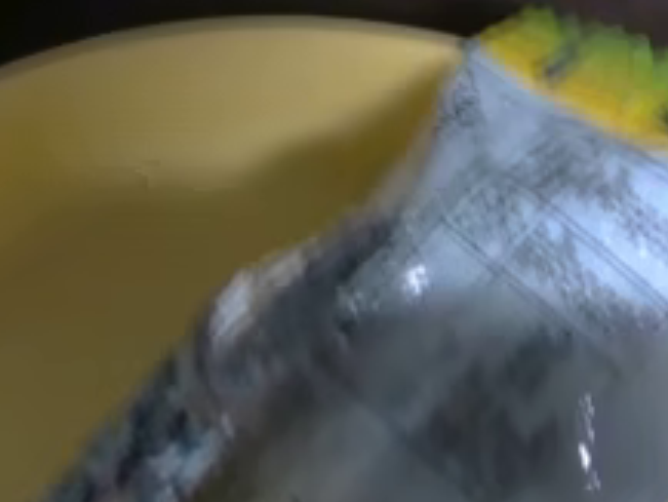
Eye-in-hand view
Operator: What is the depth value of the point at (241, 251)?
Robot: 13.3 centimeters
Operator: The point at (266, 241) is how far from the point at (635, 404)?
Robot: 5.3 centimeters
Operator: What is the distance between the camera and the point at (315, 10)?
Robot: 14.6 centimeters
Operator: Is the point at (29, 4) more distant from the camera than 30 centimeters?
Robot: no
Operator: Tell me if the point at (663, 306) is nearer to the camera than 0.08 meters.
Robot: no
